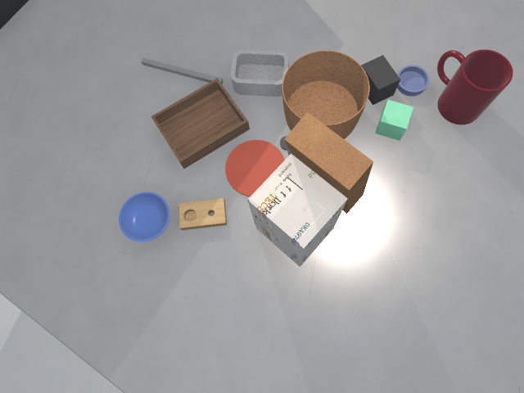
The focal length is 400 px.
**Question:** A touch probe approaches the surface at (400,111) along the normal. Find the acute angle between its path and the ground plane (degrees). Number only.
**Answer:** 90

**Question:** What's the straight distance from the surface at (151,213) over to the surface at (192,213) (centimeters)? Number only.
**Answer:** 6.9

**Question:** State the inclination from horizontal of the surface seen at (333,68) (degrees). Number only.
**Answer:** 87

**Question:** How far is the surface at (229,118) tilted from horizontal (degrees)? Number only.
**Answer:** 0

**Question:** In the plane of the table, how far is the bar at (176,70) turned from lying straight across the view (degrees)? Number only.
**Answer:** 19

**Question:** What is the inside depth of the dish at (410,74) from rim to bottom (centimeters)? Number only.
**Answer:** 1.1

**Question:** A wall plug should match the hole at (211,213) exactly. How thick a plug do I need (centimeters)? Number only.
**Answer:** 1.0

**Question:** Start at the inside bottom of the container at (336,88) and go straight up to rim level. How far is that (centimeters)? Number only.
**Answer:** 7.6

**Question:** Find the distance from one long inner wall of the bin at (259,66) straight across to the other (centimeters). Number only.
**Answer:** 5.2

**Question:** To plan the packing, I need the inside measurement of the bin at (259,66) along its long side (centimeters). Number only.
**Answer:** 8.3

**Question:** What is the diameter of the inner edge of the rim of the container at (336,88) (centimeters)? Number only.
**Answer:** 13.1

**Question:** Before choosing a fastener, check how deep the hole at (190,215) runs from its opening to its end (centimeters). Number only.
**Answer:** 1.0

